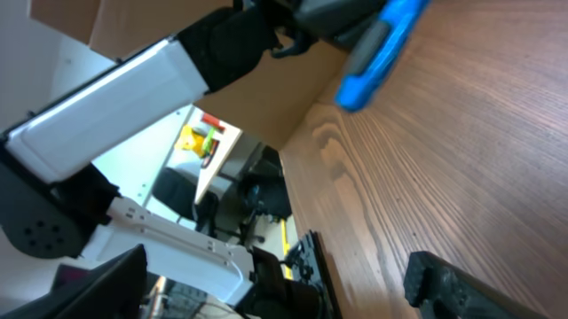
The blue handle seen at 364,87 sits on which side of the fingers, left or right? right
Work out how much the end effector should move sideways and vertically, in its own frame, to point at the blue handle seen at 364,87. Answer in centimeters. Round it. right: 4, then up: 5
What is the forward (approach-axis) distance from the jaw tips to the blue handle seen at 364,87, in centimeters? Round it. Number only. 6
